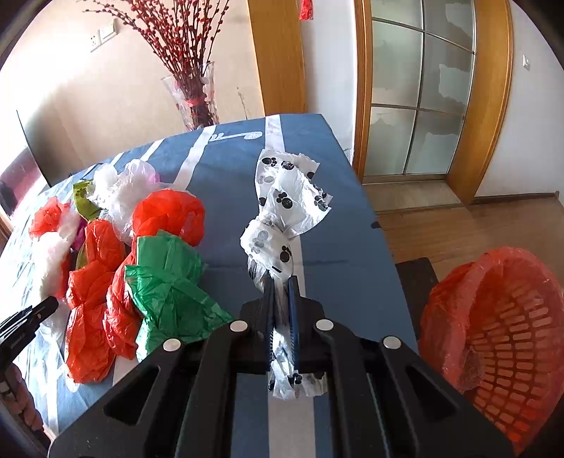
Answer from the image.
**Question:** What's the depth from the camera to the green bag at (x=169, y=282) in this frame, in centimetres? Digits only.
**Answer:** 12.2

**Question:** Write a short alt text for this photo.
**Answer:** A black gripper reaches over a striped blue table holding crumpled plastic bags, with a red basket on the floor nearby.

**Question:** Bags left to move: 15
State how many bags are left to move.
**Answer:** There are 15 bags left to move.

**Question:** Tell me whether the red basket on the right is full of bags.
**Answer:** No, no bags can be seen in the red basket.

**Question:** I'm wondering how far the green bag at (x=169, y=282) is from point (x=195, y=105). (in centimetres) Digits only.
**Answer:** 46.6

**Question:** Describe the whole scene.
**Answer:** A table with a dark blue and white striped covering holds a pile of colourful crumpled bags on the left and a white one with black markings near the middle. A vase of reddish branches stands at the far end, and a red plastic basket sits to the right of the table. Behind it are a pale wall, wood trim and frosted glass panels.

